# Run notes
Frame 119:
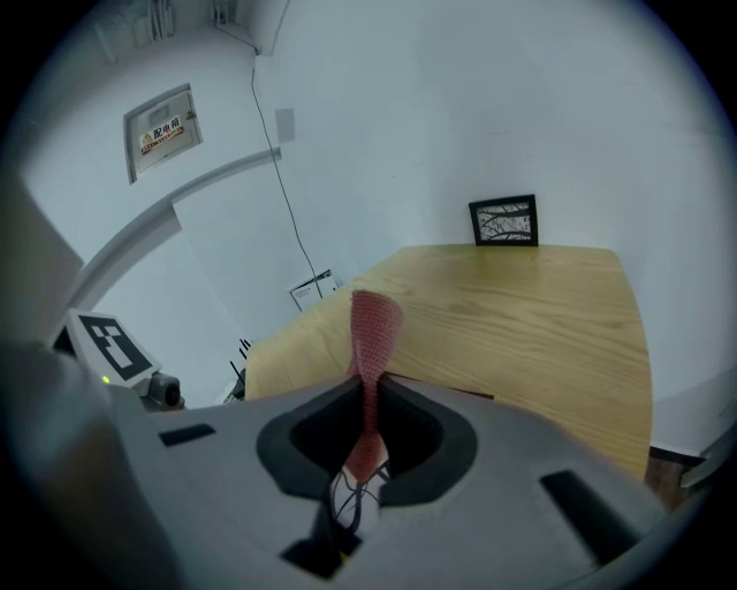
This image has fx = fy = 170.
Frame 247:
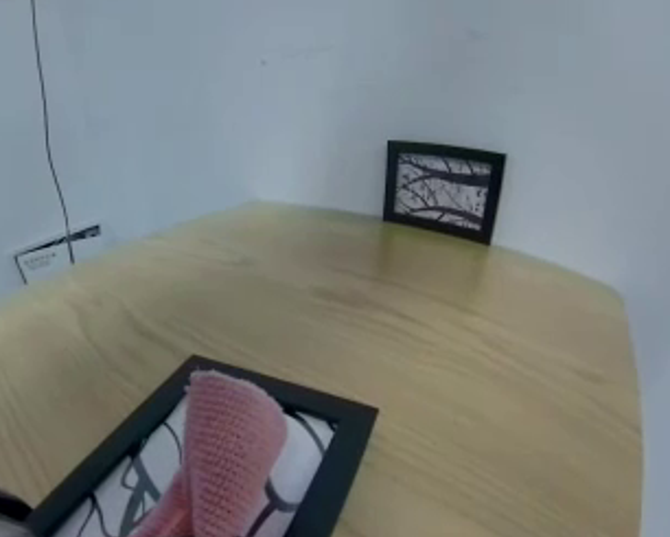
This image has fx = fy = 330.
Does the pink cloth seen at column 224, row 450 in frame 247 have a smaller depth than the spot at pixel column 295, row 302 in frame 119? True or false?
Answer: true
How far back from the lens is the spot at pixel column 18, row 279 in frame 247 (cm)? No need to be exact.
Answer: around 68 centimeters
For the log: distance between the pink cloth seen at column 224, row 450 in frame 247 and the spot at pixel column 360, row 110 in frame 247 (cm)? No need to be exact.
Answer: around 49 centimeters
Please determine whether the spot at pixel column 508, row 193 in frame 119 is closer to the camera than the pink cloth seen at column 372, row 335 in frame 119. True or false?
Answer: false
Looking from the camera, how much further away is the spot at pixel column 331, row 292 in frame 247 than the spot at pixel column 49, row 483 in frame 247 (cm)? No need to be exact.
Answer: around 20 centimeters
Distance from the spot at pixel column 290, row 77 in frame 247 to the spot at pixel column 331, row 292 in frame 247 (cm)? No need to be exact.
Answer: around 40 centimeters
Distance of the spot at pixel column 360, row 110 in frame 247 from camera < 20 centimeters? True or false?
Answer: false
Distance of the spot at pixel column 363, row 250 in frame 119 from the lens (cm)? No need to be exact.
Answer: around 83 centimeters
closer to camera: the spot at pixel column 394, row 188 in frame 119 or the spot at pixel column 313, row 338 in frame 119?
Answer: the spot at pixel column 313, row 338 in frame 119
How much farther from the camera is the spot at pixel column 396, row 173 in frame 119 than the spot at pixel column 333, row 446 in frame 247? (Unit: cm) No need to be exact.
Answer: 33 centimeters
